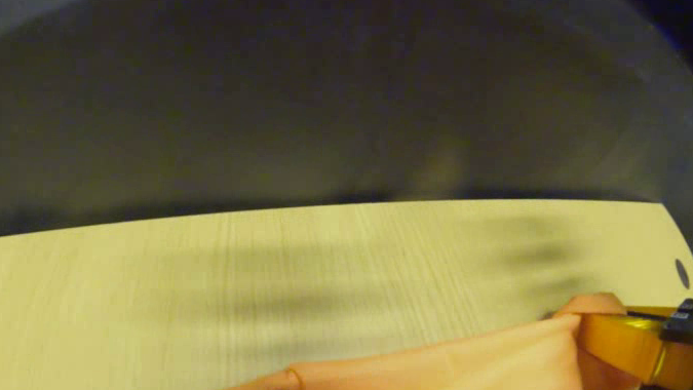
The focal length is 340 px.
Can you measure the spot at pixel x=262, y=6 to the spot at pixel x=93, y=165?
a) 6.6 cm
b) 14.3 cm
Answer: b) 14.3 cm
Can you measure the spot at pixel x=217, y=98 to the spot at pixel x=37, y=80?
a) 10.4 cm
b) 20.8 cm
Answer: a) 10.4 cm
Can you measure the spot at pixel x=120, y=99 to the spot at pixel x=483, y=98?
a) 28.9 cm
b) 20.4 cm
Answer: b) 20.4 cm
which of the spot at pixel x=262, y=6 and the spot at pixel x=93, y=165 does the camera see from farther away
a) the spot at pixel x=93, y=165
b) the spot at pixel x=262, y=6
Answer: a) the spot at pixel x=93, y=165
Looking at this photo, is the spot at pixel x=217, y=98 farther from the camera than the spot at pixel x=259, y=25?
a) No
b) Yes
Answer: b) Yes
Which of the spot at pixel x=120, y=99 and the spot at pixel x=483, y=98 is the camera farther from?
a) the spot at pixel x=483, y=98
b) the spot at pixel x=120, y=99
Answer: a) the spot at pixel x=483, y=98
Need depth of the spot at pixel x=37, y=80 from the camera.
a) 22.1 cm
b) 10.7 cm
Answer: b) 10.7 cm
